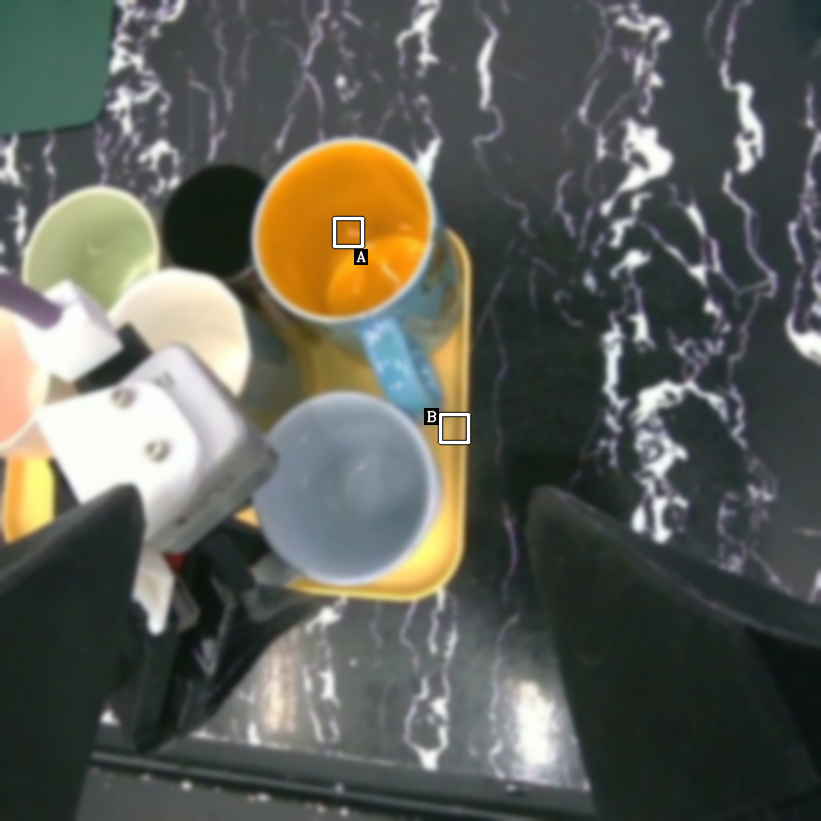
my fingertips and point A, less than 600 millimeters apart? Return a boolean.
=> true
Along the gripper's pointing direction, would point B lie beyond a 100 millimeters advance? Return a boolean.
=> true
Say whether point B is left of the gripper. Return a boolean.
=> false
